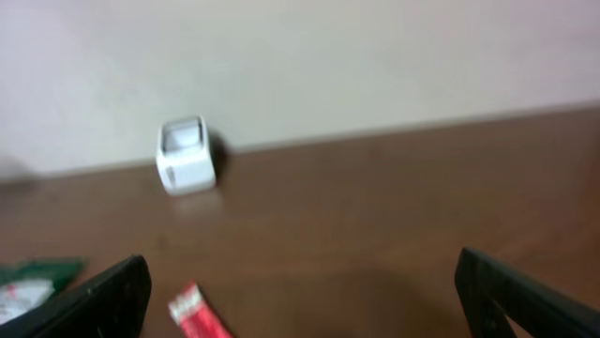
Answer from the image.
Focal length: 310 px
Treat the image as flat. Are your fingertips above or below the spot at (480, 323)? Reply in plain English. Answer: The fingertips appear above the spot at (480, 323) in the image.
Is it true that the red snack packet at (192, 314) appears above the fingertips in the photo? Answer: No.
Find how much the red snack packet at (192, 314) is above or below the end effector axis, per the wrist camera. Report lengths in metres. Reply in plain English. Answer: The gripper's vertical error to the red snack packet at (192, 314), expressed in its own frame, is 0.176 m down.
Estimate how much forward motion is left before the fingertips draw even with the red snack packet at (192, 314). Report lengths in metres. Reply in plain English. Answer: The approach-axis offset between the TCP and the red snack packet at (192, 314) is 0.132 m.
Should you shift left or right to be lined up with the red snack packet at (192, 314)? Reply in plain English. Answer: With the gripper as reference, the red snack packet at (192, 314) sits to the left.
